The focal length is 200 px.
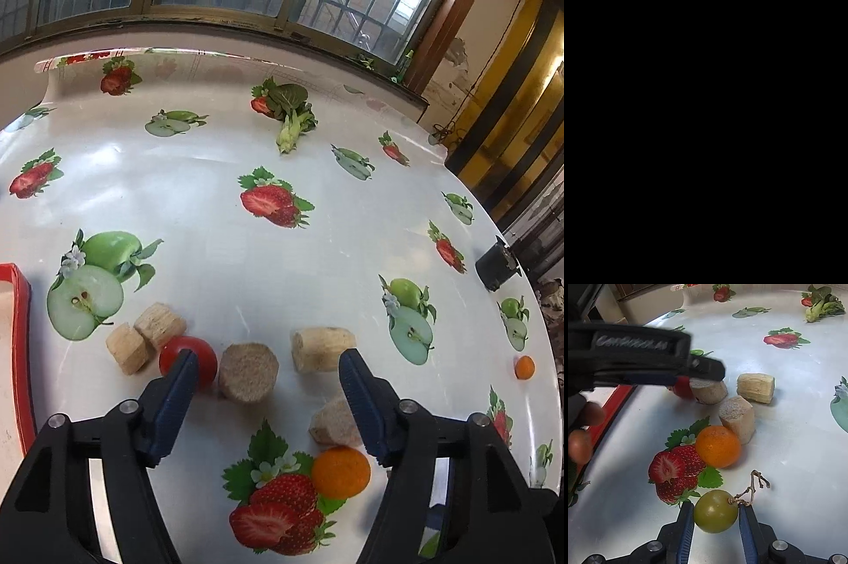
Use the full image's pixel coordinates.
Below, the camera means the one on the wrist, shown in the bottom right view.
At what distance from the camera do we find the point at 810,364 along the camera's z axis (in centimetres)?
23.5

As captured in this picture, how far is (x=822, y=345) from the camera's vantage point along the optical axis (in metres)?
0.263

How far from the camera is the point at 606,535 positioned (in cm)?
14.9

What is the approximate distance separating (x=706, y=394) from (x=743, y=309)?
379mm

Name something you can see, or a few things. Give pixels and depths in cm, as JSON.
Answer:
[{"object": "green fruit", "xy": [715, 510], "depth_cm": 10.7}]

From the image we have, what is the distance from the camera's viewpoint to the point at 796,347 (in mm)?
269

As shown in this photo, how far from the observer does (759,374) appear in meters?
0.197

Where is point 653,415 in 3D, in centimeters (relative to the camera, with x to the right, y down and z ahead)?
(-6.7, -1.1, 24.3)

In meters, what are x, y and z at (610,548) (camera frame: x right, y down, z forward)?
(-0.089, 0.106, 0.139)

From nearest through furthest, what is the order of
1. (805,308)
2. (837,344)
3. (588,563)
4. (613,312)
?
(588,563) < (837,344) < (805,308) < (613,312)

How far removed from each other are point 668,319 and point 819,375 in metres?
0.500

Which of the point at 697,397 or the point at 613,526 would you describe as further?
the point at 697,397

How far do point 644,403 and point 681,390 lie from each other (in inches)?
2.72

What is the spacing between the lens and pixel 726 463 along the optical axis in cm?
15.2

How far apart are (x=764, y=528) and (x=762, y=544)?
1.2cm

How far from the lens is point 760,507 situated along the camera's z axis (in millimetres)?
134

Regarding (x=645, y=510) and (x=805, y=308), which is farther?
(x=805, y=308)

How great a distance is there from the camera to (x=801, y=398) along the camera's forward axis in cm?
19.7
